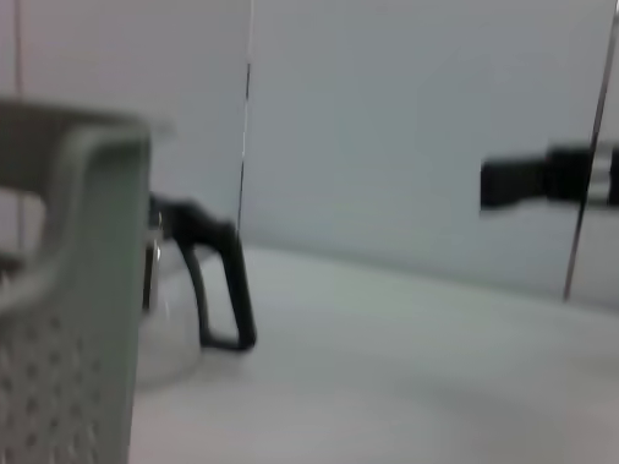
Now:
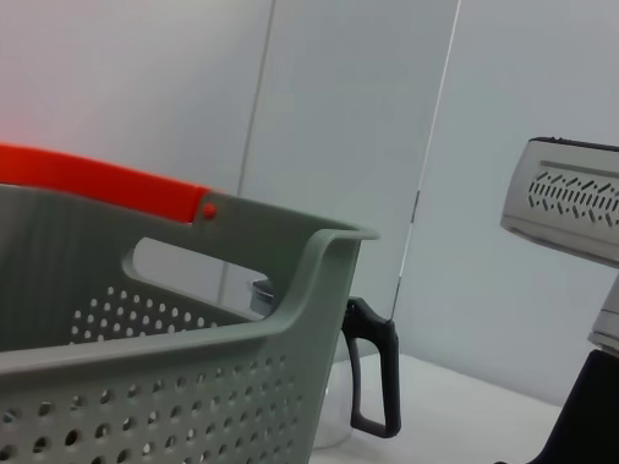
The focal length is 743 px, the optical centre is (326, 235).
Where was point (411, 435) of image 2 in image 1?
[273, 336]
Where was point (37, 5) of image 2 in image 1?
out of view
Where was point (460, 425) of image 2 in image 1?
[324, 314]
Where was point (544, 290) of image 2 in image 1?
[394, 157]
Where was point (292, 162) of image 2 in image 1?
[85, 44]
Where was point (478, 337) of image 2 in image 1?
[333, 215]
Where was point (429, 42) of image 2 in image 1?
out of view
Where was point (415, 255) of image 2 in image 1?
[255, 137]
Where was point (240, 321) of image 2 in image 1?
[19, 263]
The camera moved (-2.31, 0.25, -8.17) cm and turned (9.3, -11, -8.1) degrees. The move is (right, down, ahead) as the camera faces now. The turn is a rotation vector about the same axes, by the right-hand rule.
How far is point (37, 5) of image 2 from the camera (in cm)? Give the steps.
Match in image 1: out of view, so can't triangulate
Depth ~ 45.2 cm
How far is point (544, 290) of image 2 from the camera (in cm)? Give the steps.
Match in image 1: (394, 157)
Lens distortion: small
With the camera's turn undone = (394, 157) rotated by (-9.3, 11, 8.1) degrees = (544, 298)
Shift in y = 298 - 290 = 8 px, too small to triangulate
Depth ~ 88.8 cm
